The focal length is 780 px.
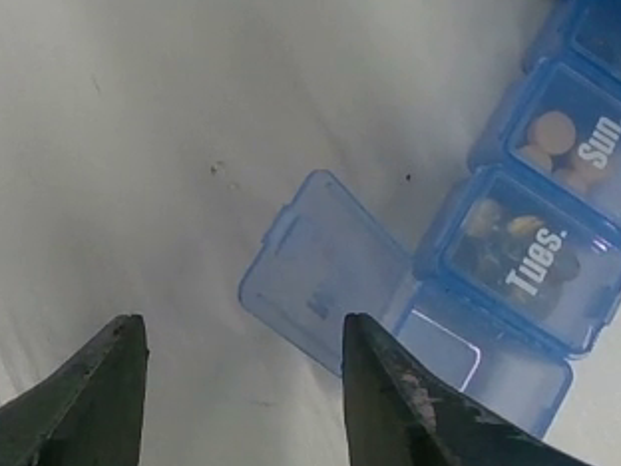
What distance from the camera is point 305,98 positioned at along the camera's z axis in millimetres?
183

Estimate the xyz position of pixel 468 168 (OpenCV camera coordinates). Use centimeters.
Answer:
(3.7, -1.5, 18.5)

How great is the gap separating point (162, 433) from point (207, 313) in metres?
0.028

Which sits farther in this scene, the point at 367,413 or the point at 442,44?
the point at 442,44

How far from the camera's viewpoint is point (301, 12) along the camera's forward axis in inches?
7.28

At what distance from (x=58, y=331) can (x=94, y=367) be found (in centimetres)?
5.9

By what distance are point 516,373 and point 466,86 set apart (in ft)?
0.227

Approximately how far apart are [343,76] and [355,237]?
0.038 meters

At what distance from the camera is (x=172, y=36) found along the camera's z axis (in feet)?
0.584

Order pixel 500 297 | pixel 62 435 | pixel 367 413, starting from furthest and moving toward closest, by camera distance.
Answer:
1. pixel 500 297
2. pixel 367 413
3. pixel 62 435

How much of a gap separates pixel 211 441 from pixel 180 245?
0.043 m

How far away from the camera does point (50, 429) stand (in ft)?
0.291

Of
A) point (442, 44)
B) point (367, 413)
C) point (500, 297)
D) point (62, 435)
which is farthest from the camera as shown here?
point (442, 44)

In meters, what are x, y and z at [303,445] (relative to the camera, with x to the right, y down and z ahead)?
(-0.002, 0.047, 0.173)

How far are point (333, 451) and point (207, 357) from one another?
0.035 metres

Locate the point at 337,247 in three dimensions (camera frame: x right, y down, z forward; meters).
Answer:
(0.006, 0.003, 0.180)

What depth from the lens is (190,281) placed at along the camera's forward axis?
0.565 feet

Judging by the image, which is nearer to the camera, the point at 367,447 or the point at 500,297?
the point at 367,447

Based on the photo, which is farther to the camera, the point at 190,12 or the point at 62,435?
the point at 190,12

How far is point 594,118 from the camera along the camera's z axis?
0.578 ft

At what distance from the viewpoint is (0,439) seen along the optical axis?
86 millimetres

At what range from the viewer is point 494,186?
0.169 m

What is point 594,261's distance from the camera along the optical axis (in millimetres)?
173
